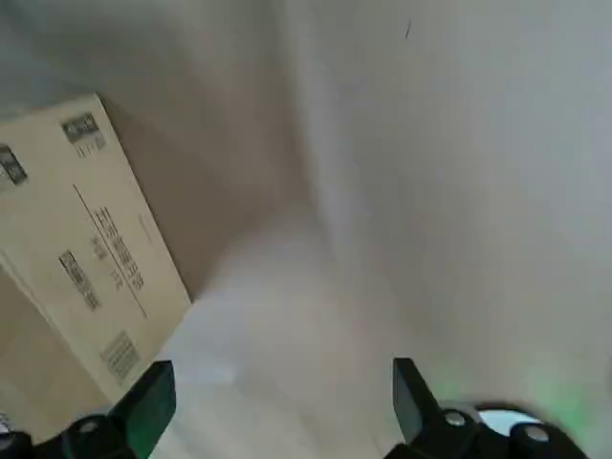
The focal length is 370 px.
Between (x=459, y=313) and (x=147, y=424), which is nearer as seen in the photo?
(x=147, y=424)

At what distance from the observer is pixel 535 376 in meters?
0.485

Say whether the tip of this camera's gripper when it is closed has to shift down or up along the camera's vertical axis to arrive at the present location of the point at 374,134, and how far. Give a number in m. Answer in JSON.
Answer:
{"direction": "up", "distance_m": 0.154}

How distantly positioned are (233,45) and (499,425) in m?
0.619

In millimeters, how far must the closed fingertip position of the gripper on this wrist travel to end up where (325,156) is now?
285

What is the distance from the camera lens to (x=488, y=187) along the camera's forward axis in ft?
1.226

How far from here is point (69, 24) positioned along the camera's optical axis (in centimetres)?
40.2

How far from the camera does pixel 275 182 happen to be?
0.436 meters

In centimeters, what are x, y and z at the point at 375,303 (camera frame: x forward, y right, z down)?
(48.8, 9.0, 9.5)

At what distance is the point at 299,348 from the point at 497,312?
0.287m

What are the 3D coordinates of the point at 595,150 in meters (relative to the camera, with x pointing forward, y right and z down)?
(0.332, 0.260, -0.073)

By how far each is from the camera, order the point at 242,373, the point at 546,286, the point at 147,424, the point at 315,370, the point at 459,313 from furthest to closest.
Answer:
1. the point at 242,373
2. the point at 315,370
3. the point at 459,313
4. the point at 546,286
5. the point at 147,424

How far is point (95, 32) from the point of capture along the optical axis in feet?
1.308

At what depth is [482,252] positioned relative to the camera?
0.410 meters

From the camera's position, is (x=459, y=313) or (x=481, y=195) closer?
(x=481, y=195)

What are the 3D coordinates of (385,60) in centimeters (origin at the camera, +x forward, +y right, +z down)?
(34.1, 7.3, -15.8)

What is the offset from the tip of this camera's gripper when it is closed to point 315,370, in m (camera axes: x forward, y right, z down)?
(0.435, 0.021, 0.168)

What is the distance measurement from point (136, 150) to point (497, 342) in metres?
0.516

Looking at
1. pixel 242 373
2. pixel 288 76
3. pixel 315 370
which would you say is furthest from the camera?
pixel 242 373

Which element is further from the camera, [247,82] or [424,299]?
[424,299]

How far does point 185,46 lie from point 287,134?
0.138m

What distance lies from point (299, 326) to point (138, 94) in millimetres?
373

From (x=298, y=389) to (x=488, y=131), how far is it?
1.620 feet

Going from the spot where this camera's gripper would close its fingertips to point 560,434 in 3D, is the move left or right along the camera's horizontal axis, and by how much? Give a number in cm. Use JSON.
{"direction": "right", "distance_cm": 6.9}

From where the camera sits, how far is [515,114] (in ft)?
1.100

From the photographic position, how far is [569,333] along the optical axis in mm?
440

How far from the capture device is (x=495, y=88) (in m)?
0.330
